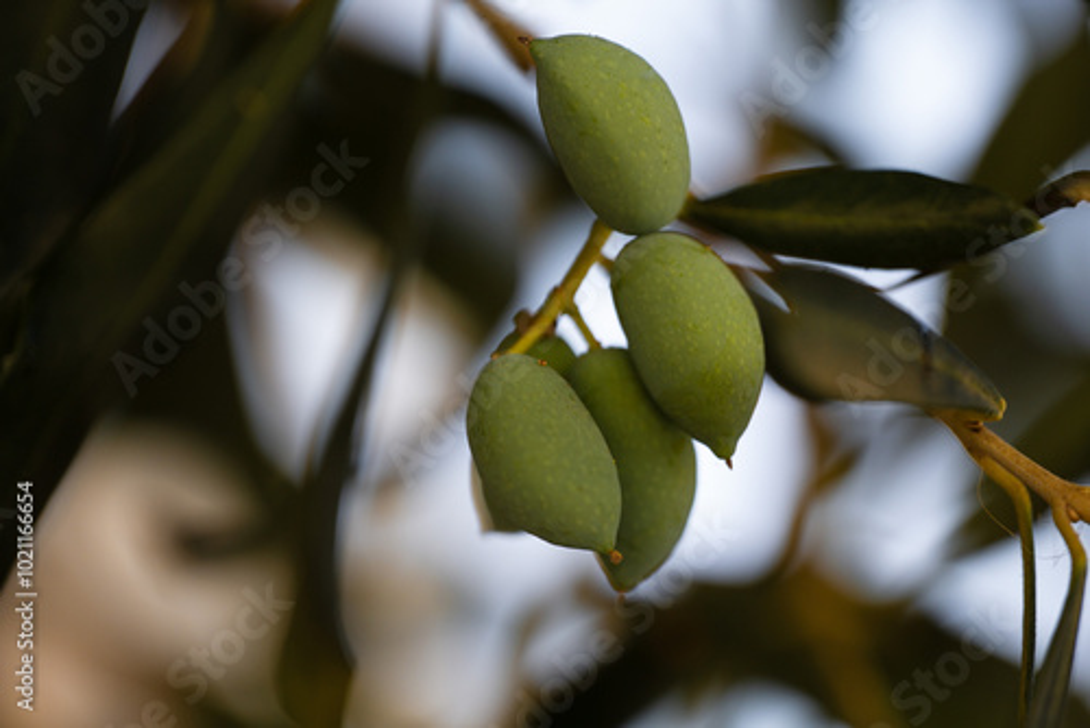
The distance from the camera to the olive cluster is 14.6 centimetres.
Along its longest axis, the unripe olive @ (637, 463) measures 2.1 centimetres.
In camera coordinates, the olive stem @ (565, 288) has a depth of 15.8 centimetres.
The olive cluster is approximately 2.4 centimetres in width.
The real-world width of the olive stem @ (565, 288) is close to 0.2 centimetres.
